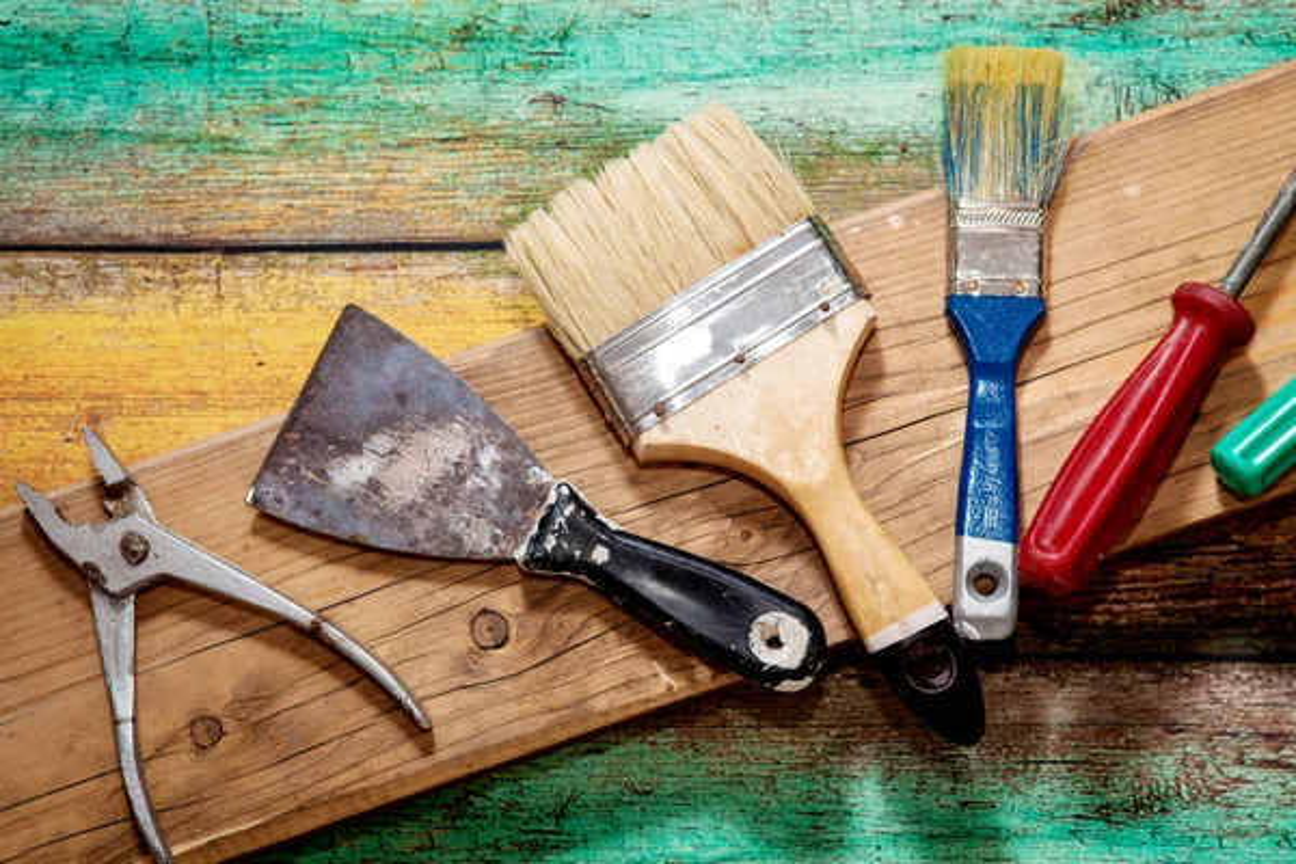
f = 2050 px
The distance between the camera and the blue brush handle at (990, 459) comes out to 70.1 centimeters.
The distance from the camera to the putty knife is 71.3 centimeters.
The photo places the brush bristle at (653, 225) at a depth of 71.0 centimeters.
The putty knife at (495, 502) lies at a distance from the brush bristle at (653, 225) of about 11.1 centimeters.
Relative to the camera, the wooden brush handle at (826, 497) sits at a depth of 69.7 centimeters.
The camera sees the red screwdriver handle at (1132, 443) at a depth of 68.5 centimeters.
The point at (625, 521) appears at a camera distance of 72.7 centimeters.
The real-world distance between the wooden brush handle at (826, 497) and the point at (625, 521) is approximately 7.5 centimeters.
